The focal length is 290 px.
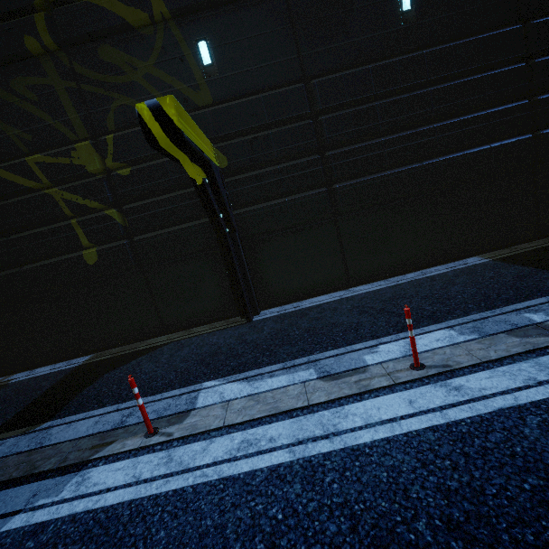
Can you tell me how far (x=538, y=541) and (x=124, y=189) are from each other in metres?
9.64

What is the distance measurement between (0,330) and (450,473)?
12.0m

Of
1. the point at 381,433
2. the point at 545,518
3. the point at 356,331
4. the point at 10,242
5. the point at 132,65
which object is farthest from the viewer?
the point at 10,242

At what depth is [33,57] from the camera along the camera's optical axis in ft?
25.2

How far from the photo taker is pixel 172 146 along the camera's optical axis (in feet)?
15.9

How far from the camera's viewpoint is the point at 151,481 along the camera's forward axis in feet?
11.6

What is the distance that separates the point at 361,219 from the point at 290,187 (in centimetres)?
236

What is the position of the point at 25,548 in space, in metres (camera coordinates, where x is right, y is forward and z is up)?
(-2.61, 3.12, -2.88)

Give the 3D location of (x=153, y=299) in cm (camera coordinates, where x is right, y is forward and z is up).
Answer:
(-378, 908, -77)

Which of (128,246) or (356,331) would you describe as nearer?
(356,331)

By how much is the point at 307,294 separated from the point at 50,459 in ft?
22.0

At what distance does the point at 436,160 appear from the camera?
8104mm

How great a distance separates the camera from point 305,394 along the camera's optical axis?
4350mm

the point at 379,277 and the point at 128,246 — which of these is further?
the point at 379,277

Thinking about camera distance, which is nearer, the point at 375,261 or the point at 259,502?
the point at 259,502

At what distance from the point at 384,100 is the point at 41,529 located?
34.4 ft

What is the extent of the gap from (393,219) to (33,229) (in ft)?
34.5

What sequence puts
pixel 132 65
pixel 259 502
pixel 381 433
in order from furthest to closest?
pixel 132 65
pixel 381 433
pixel 259 502

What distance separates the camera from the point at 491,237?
8.75m

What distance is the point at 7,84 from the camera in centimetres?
781

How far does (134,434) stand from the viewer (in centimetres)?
450

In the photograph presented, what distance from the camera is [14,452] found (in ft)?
16.4

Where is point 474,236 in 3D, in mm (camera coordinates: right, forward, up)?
(6124, 8730, 1173)
